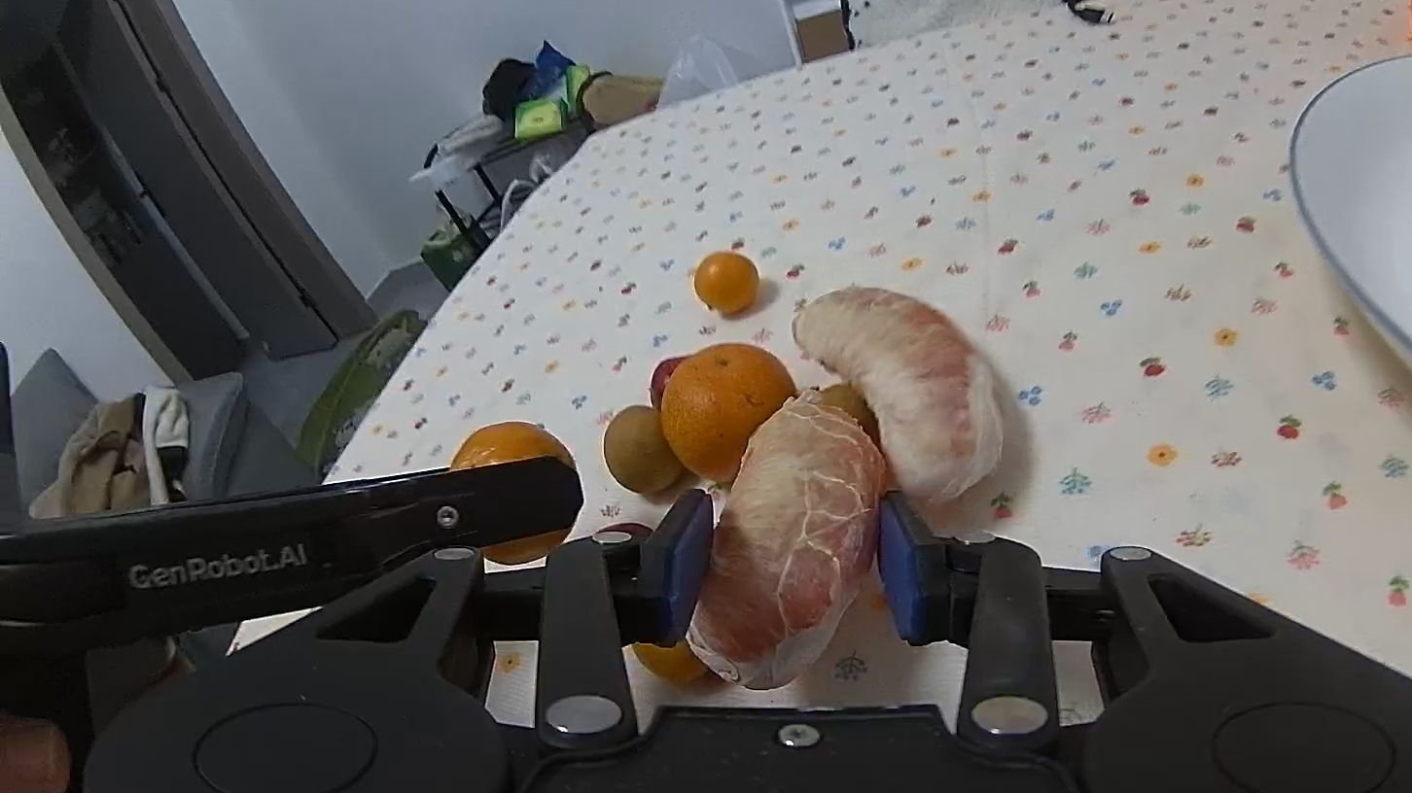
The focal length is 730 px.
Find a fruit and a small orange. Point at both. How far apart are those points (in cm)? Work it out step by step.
Fruit: pixel (726, 389), depth: about 20.9 cm
Small orange: pixel (726, 280), depth: about 28.6 cm
Difference across the image: about 3.8 cm
Depth difference = 28.6 - 20.9 = 7.7 cm
Distance = sqrt(difference across the image^2 + depth difference^2) = sqrt(3.8^2 + 7.7^2) = 8.6 cm
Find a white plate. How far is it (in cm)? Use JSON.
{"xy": [1396, 223], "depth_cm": 18.1}
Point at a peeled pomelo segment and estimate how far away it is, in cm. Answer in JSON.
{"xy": [796, 530], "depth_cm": 13.1}
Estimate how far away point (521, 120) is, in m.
1.748
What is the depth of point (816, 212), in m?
0.334
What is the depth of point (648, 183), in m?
0.442
